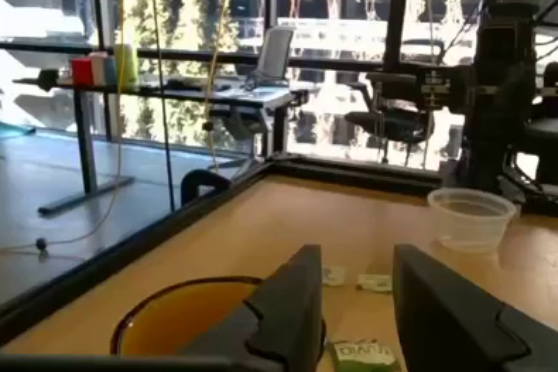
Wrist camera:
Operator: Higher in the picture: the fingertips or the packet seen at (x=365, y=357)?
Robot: The fingertips
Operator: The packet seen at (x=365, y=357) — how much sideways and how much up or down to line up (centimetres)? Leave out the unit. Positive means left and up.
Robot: -4.0, -20.0
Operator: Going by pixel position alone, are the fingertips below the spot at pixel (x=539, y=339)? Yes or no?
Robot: No
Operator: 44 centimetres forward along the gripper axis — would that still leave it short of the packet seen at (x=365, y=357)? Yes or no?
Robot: No
